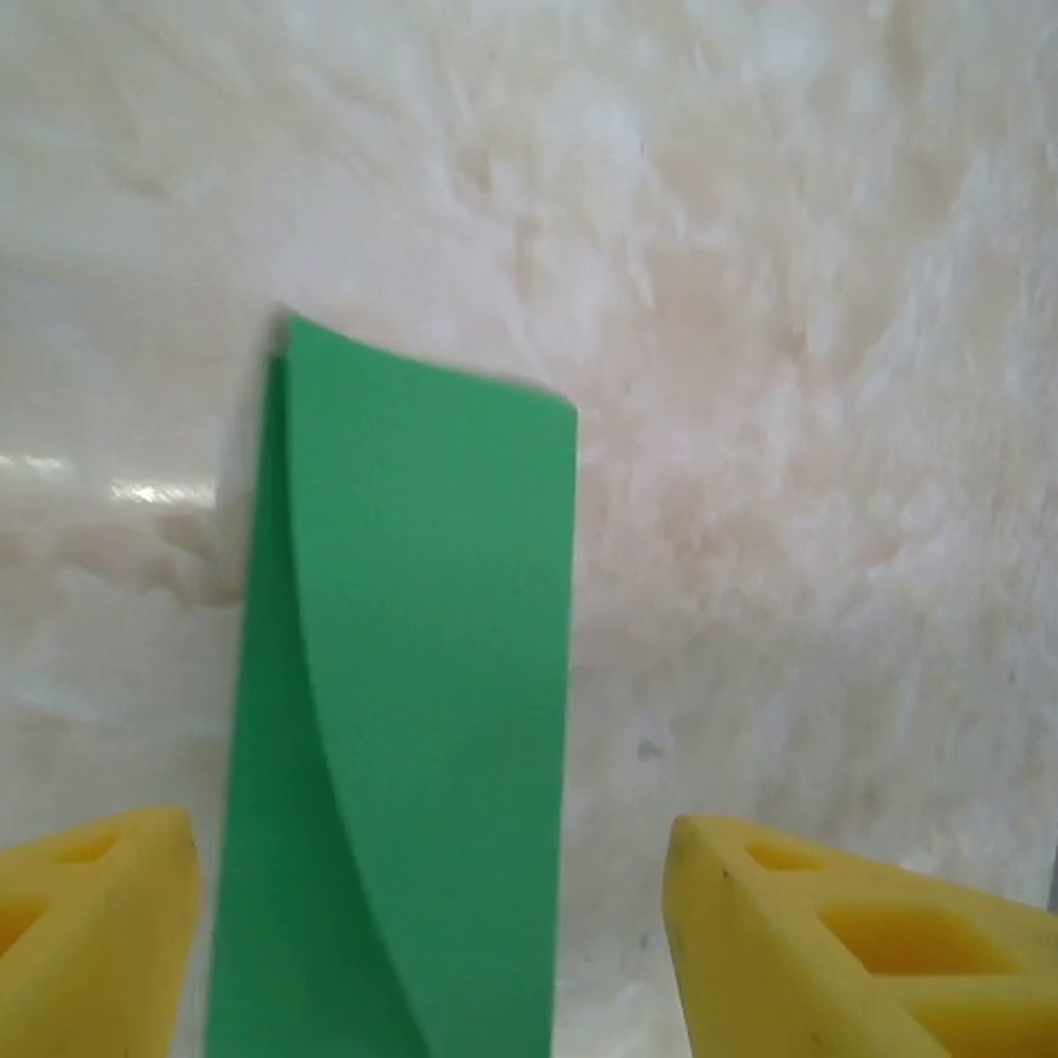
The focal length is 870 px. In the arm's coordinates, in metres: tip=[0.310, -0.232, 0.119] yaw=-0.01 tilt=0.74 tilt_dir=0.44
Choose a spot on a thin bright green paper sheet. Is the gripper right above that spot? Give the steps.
Thin bright green paper sheet: pixel (389, 904)
Where the gripper would land: (98, 640)
Error right in the image ≈ 0.070 m
Error up in the image ≈ -0.083 m
Image right, in the arm's axes = (cos(yaw), sin(yaw)) = (cos(-0.01), sin(-0.01)) = (1.000, -0.010)
Image up, in the arm's axes = (-sin(yaw), cos(yaw)) = (0.010, 1.000)
Move = error right × image right + error up × image up = 0.070 × (1.000, -0.010) + (-0.083) × (0.010, 1.000) = (0.069, -0.084) m
Goal = tip + move = (0.310, -0.232) + (0.069, -0.084) = (0.379, -0.316) m
Length of the move = √(0.069² + (-0.084)²) = 0.109 m
Lined up (within 0.02 m)? 0.109 ≥ 0.02, so no
